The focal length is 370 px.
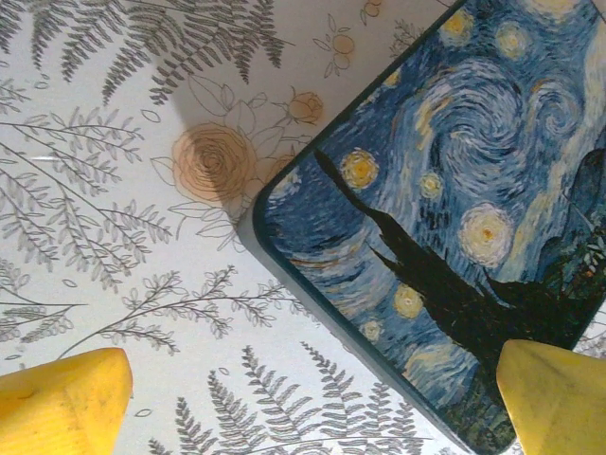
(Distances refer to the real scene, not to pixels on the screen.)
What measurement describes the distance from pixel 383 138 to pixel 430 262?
0.045m

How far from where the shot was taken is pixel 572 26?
0.152 metres

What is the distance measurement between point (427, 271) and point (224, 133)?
11.8 centimetres

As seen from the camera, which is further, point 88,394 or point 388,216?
point 388,216

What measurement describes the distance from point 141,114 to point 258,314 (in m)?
0.111

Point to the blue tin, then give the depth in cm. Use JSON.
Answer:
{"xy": [445, 190], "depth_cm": 13.1}

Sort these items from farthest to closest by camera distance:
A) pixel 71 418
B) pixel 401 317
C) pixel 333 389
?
1. pixel 333 389
2. pixel 401 317
3. pixel 71 418

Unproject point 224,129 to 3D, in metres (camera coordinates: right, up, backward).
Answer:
(-0.041, 0.049, -0.185)

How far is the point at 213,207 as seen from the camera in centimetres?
18.1

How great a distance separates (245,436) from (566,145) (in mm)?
193

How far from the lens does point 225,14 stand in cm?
18.8

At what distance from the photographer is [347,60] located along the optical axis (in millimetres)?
206

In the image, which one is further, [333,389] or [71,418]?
[333,389]

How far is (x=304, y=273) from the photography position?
4.52 inches

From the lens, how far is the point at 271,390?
0.183 meters

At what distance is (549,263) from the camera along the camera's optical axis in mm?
142

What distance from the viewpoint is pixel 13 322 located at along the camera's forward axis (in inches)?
6.09

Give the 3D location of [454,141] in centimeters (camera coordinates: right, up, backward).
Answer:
(5.3, 3.1, -13.3)
